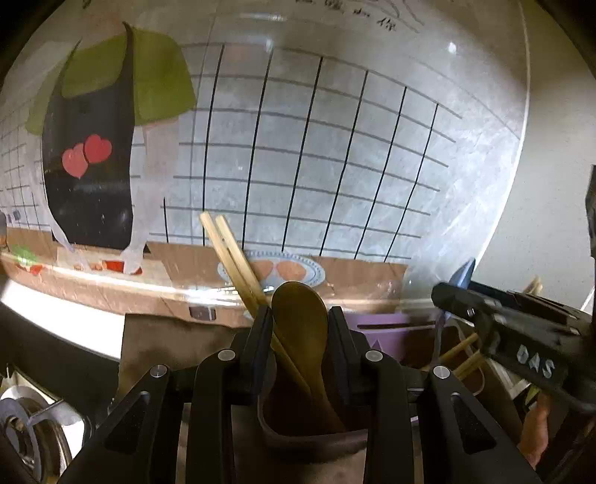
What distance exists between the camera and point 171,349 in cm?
20.6

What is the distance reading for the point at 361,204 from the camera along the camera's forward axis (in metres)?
0.216

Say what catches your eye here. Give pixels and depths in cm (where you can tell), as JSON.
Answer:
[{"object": "brown holder", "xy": [298, 435]}, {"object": "brown spoon", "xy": [301, 320], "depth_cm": 12.4}, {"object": "cartoon sticker", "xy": [89, 149]}, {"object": "stove burner", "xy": [29, 428]}]

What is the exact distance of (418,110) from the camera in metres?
0.166

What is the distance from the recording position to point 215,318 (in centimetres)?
25.2

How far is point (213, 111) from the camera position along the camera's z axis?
15.2 cm

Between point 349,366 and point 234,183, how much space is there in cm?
17.1

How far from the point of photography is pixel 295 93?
0.153 m

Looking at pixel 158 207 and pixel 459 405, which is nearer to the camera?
pixel 459 405

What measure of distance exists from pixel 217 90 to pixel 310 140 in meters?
0.091

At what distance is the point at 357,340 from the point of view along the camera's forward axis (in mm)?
89

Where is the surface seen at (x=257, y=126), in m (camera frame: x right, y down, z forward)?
(-0.034, -0.103, 0.165)

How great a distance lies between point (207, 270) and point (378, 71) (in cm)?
26.1

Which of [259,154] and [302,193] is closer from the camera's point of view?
[259,154]

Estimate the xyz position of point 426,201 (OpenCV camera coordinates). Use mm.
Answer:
(142, -55, 222)

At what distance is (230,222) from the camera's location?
0.685 ft

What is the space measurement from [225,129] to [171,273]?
16.6cm
